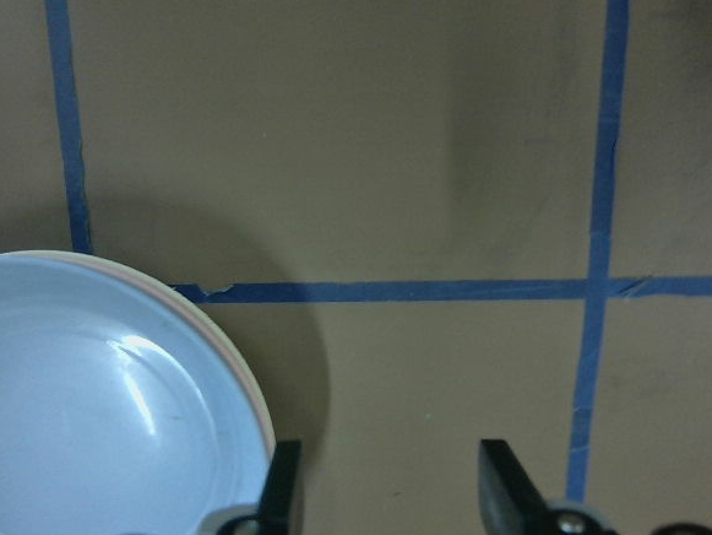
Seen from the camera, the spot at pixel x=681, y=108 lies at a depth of 0.256 meters.
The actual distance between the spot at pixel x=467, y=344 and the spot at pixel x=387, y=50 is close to 0.142 meters.
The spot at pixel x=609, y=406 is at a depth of 0.286 meters.
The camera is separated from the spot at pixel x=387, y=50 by 0.251 meters.
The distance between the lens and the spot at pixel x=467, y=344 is 0.281 meters.
